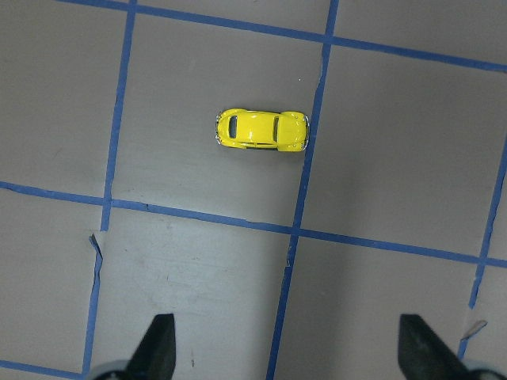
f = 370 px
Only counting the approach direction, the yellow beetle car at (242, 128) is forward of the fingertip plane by 27.6 centimetres.
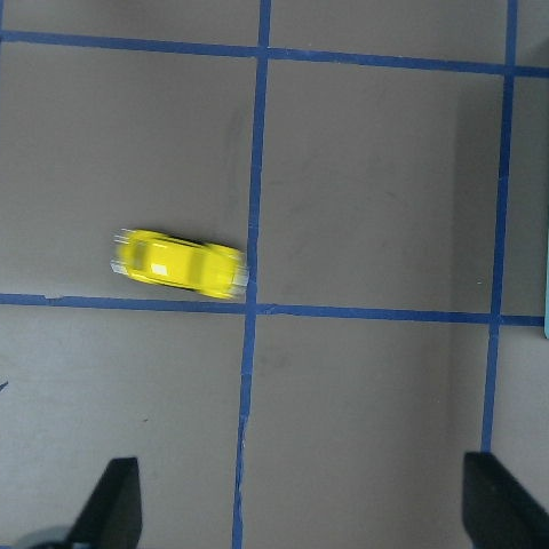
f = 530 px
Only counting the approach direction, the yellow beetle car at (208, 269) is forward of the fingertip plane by 32.4 centimetres.
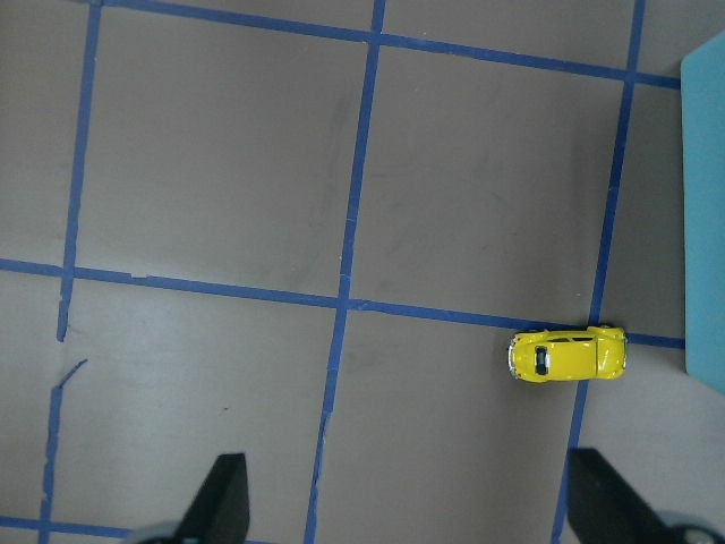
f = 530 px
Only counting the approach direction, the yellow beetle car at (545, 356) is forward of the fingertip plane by 30.1 centimetres.
